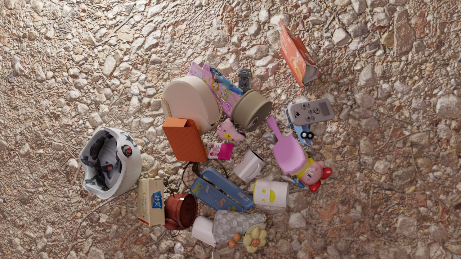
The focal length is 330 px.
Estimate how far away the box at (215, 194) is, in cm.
110.0
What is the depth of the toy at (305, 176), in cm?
106.2
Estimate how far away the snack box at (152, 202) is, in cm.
115.0
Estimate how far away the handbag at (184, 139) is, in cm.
110.6
